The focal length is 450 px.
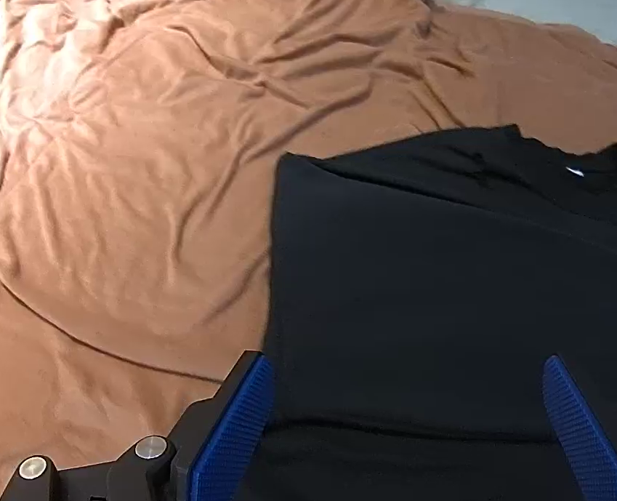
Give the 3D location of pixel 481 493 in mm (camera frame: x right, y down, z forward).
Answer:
(95, 146, 224)

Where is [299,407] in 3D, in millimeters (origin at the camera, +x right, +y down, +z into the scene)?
(-8, 93, 259)

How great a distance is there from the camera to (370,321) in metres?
0.301

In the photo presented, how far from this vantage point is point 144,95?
0.477 metres

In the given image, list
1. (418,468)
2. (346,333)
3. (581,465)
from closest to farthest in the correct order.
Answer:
(581,465) < (418,468) < (346,333)

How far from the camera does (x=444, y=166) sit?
408 mm

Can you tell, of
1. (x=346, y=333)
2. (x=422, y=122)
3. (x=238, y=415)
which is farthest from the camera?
(x=422, y=122)

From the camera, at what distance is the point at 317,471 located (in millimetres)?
236

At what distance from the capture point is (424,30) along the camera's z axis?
55.0cm

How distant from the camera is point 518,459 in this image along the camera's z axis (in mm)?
235

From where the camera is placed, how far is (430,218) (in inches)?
14.24

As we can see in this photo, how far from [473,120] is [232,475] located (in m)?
0.441

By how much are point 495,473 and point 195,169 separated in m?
0.355

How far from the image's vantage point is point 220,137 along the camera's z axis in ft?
1.456

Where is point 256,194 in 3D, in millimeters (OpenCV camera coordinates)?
(-47, -49, 396)

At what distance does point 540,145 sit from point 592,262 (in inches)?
6.04

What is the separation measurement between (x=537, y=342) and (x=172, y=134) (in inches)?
15.45

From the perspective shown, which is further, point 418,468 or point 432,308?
point 432,308

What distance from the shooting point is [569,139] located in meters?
0.436

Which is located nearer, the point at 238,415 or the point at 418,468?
the point at 238,415

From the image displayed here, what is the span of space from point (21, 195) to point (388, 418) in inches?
15.61

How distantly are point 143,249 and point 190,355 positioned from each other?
0.106 m

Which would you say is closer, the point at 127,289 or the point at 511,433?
the point at 511,433
